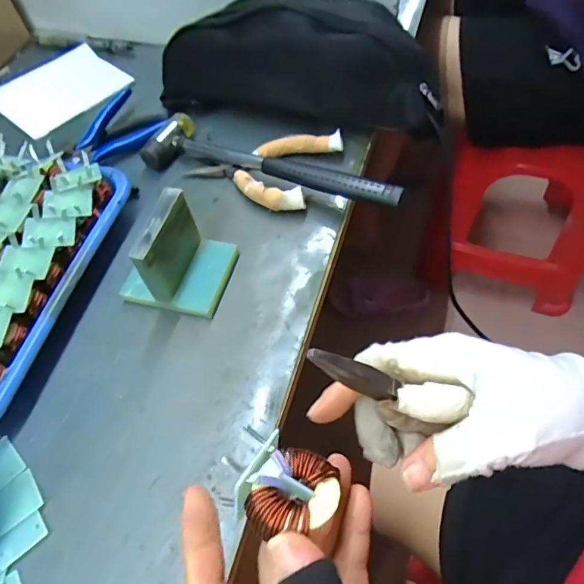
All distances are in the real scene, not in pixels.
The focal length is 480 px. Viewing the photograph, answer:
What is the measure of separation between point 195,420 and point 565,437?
0.217 metres

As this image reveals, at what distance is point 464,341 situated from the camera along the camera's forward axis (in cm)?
24.4

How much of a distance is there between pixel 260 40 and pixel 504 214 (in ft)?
3.941

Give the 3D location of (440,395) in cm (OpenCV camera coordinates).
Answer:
(7.1, 4.9, 22.5)

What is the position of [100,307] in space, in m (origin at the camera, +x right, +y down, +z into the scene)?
(-0.148, 0.012, 0.374)

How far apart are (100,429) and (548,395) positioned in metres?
0.270

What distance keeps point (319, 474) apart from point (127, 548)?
14.5 cm

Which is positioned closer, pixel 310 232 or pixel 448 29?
pixel 310 232

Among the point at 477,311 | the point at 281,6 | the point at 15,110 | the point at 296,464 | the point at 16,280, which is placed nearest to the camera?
the point at 296,464

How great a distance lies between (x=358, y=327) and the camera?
3.979ft

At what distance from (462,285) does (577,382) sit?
1.028 meters

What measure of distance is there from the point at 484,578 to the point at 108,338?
0.372 meters

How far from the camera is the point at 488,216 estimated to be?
56.76 inches

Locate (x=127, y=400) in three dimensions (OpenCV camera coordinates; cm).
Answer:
(-11.2, 7.4, 33.0)

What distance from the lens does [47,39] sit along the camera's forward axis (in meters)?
0.606

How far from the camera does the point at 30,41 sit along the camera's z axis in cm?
61.6

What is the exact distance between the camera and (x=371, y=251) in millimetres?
1244

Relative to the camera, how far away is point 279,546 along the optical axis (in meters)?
0.184

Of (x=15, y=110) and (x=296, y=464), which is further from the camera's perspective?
(x=15, y=110)

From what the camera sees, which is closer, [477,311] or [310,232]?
[310,232]

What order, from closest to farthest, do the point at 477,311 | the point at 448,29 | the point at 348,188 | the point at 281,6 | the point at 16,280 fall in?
the point at 16,280 < the point at 348,188 < the point at 281,6 < the point at 448,29 < the point at 477,311

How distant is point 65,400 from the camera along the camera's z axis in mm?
333

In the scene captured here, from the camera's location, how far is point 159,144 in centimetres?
45.1
